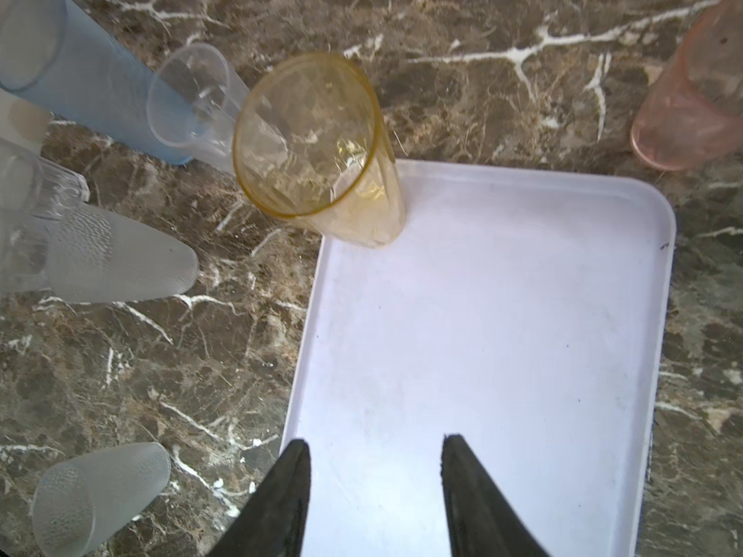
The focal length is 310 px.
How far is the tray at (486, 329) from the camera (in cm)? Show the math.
Real size ≈ 27.3 cm
Opposite edges: (301, 348), (655, 389)
Size in the image = sqrt((655 - 301)^2 + (389 - 348)^2) = 356 px
Depth = focal length * real size / size in the image = 310 * 27.3 / 356 = 23.8 cm
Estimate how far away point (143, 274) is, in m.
0.278
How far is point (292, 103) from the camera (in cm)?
17.7
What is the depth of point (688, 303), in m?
0.225
